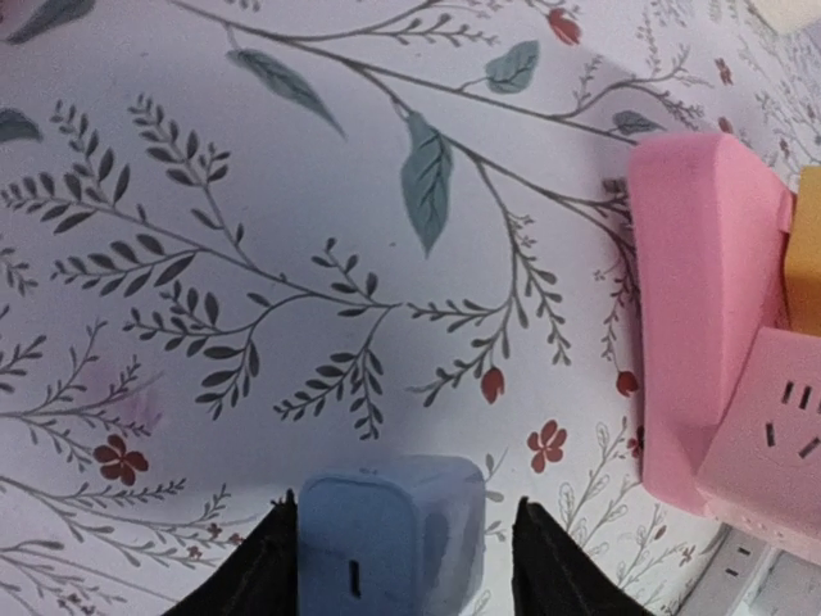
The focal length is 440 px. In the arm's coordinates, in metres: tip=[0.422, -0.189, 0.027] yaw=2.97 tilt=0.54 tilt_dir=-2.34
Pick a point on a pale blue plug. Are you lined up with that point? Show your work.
Pale blue plug: pixel (386, 546)
Spot straight below the gripper: (408, 523)
Error right in the picture ≈ -0.009 m
Error up in the picture ≈ 0.004 m
Picture right, in the arm's axes = (cos(yaw), sin(yaw)) = (cos(2.97), sin(2.97)) = (-0.985, 0.171)
Picture up, in the arm's axes = (-sin(yaw), cos(yaw)) = (-0.171, -0.985)
Move = error right × picture right + error up × picture up = -0.009 × (-0.985, 0.171) + 0.004 × (-0.171, -0.985) = (0.008, -0.005) m
Target = tip + move = (0.422, -0.189) + (0.008, -0.005) = (0.430, -0.194) m
Distance to move = √(0.008² + (-0.005)²) = 0.009 m
Lined up (within 0.02 m)? 0.009 < 0.02, so yes
